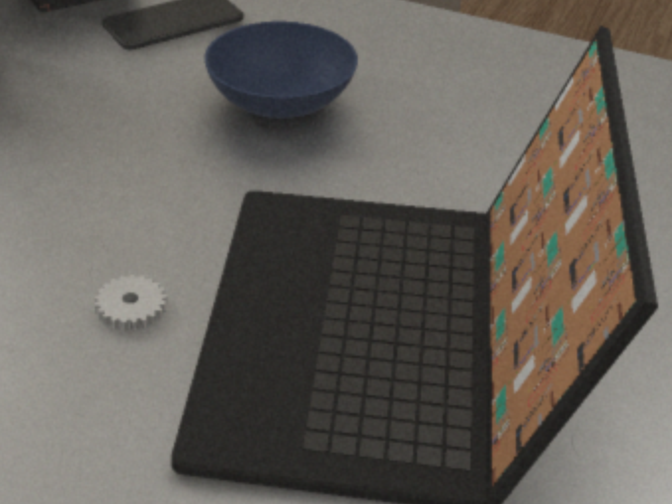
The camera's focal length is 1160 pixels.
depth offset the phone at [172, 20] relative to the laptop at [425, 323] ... 37 centimeters
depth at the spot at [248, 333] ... 87 centimeters
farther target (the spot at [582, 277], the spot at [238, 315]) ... the spot at [238, 315]
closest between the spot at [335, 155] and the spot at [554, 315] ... the spot at [554, 315]
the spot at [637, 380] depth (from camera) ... 87 centimeters
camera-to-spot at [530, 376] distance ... 76 centimeters
